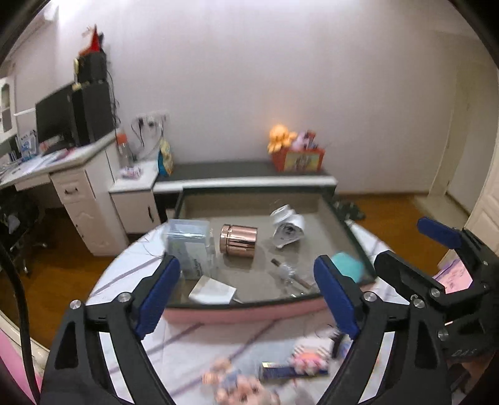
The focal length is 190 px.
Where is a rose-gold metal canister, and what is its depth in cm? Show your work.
Location: (238, 241)
Edges: (219, 238), (255, 242)
Apparent size = √((255 - 219)² + (242 - 238)²) = 36 px
Actual size ≈ 5.0 cm
Distance from the camera = focal length × actual size / apparent size = 190 × 5.0 / 36 = 26.4 cm
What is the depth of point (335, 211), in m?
0.312
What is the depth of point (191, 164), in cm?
128.0
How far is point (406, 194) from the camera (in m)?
1.871
